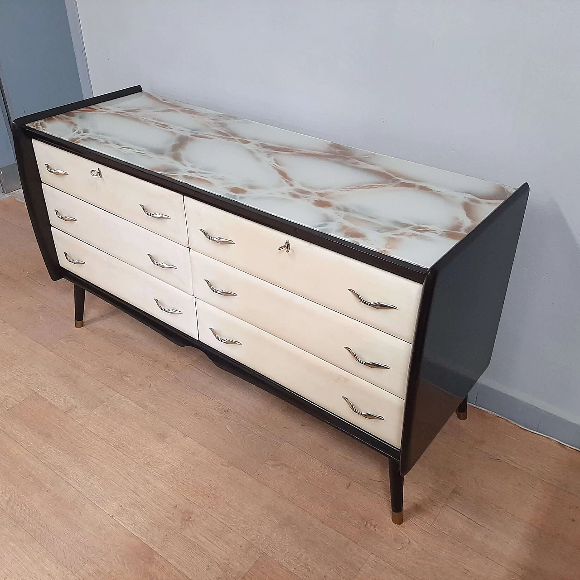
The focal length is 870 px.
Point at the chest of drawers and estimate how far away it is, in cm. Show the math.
Position in the image: (281, 257)
Opposite edges: (16, 146), (490, 344)
Size in pixels = sqrt((490 - 16)**2 + (344 - 146)**2) = 514 px
True size ~ 142.2 cm
Distance = focal length * true size / size in pixels = 870 * 142.2 / 514 = 240.7 cm
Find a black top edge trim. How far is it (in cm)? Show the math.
Position in the image: (241, 211)
Opposite edges: (24, 130), (424, 277)
Size in pixels = sqrt((424 - 24)**2 + (277 - 130)**2) = 426 px
True size ~ 111.0 cm
Distance = focal length * true size / size in pixels = 870 * 111.0 / 426 = 226.7 cm
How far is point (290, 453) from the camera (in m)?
2.677
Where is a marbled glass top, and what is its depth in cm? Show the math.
Position in the image: (290, 176)
Opposite edges: (32, 123), (478, 221)
Size in pixels = sqrt((478 - 32)**2 + (221 - 123)**2) = 457 px
True size ~ 128.8 cm
Distance = focal length * true size / size in pixels = 870 * 128.8 / 457 = 245.2 cm
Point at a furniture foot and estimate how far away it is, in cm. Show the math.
Position in the image: (395, 491)
Opposite edges: (393, 459), (398, 525)
Size in pixels = sqrt((398 - 393)**2 + (525 - 459)**2) = 66 px
True size ~ 18.1 cm
Distance = focal length * true size / size in pixels = 870 * 18.1 / 66 = 238.6 cm
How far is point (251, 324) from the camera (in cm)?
250.7
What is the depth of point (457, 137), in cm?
251.4
